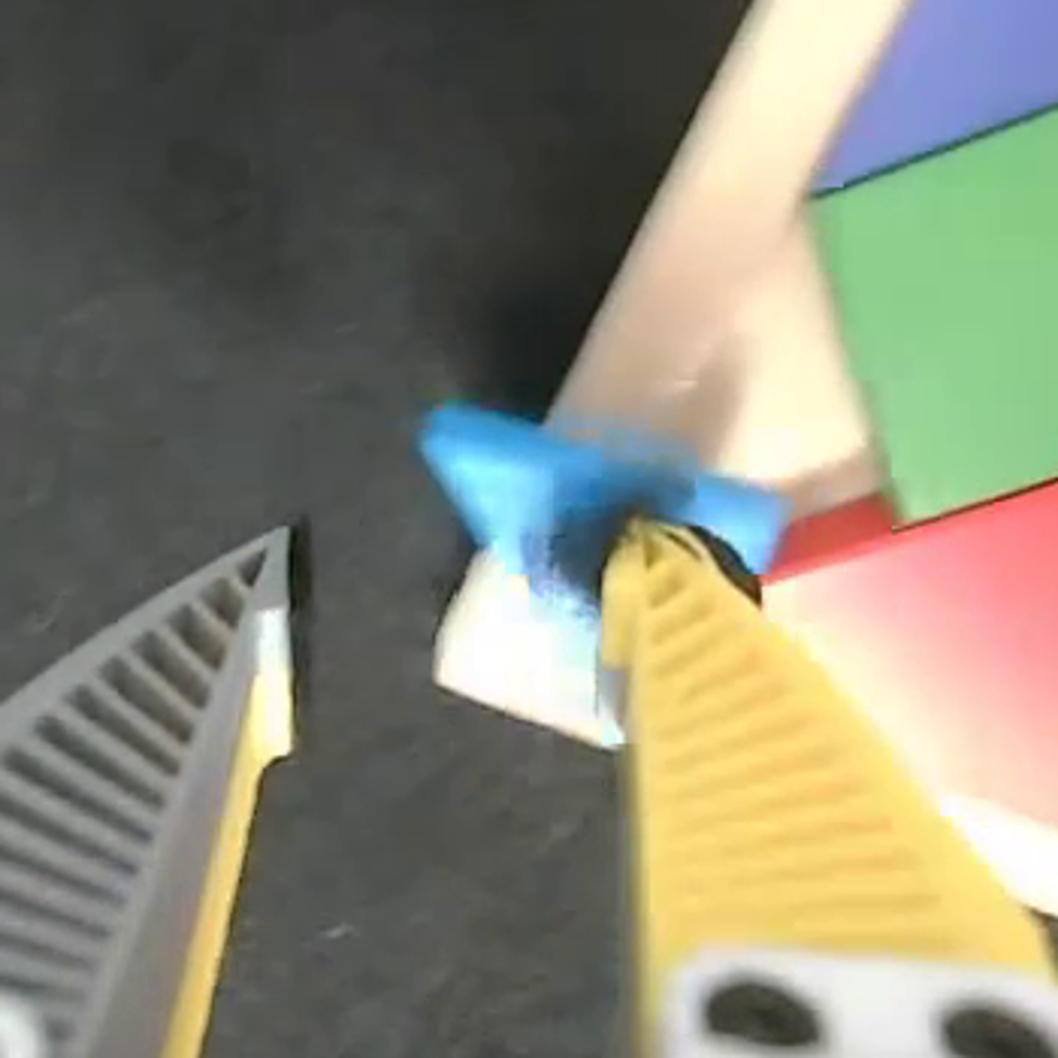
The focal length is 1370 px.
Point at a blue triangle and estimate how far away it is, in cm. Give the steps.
Location: (566, 485)
Endpoints: (574, 612), (615, 429)
Size in pixels = sqrt((615 - 574)**2 + (612 - 429)**2) = 188 px
Real size ~ 1.8 cm
Distance = focal length * real size / size in pixels = 1370 * 1.8 / 188 = 13.1 cm
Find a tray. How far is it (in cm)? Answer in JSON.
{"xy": [745, 46], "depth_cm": 11.9}
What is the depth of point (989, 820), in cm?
14.4
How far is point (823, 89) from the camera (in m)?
0.119
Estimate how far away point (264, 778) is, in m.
0.153
